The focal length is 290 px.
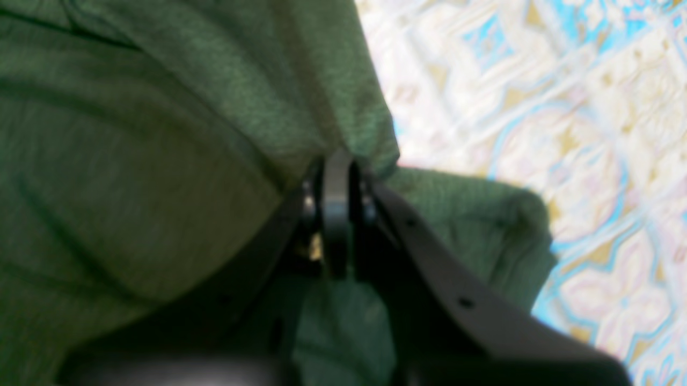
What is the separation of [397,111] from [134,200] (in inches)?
5.73

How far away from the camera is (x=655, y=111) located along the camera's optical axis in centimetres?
18.9

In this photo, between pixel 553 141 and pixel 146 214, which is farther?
pixel 553 141

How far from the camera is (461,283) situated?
0.202 feet

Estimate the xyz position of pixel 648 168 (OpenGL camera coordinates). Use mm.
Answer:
(198, 16, -188)

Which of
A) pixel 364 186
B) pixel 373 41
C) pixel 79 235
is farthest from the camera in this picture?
pixel 373 41

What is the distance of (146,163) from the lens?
139 mm

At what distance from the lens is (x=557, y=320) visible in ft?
0.596

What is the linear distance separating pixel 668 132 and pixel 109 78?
12.89 inches

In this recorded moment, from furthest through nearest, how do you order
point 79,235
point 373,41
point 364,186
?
point 373,41
point 79,235
point 364,186

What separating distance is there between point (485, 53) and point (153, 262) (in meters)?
0.218

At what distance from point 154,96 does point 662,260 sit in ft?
1.037

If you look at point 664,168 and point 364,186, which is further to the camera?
point 664,168

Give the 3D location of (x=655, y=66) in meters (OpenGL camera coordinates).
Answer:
(0.205, 0.084, -0.190)

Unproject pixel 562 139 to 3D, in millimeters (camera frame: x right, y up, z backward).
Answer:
(136, 34, -183)

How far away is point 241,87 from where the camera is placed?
13.6 cm

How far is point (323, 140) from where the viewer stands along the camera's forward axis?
0.141 m

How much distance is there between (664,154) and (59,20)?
35.1 centimetres

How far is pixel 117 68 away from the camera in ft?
0.447

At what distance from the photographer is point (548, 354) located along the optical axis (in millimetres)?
46

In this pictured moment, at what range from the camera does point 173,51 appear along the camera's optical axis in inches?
5.23

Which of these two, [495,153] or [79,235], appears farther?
[495,153]

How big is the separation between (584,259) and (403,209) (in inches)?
6.69
